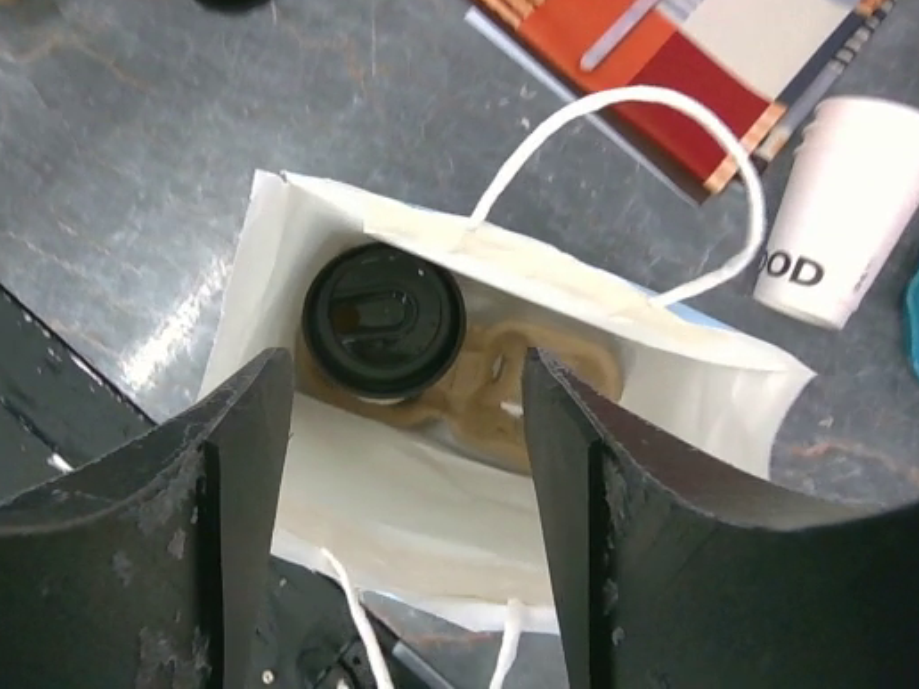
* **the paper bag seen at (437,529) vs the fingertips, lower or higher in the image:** lower
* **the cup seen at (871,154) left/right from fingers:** 30.0 centimetres right
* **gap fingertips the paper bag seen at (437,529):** 21.5 centimetres
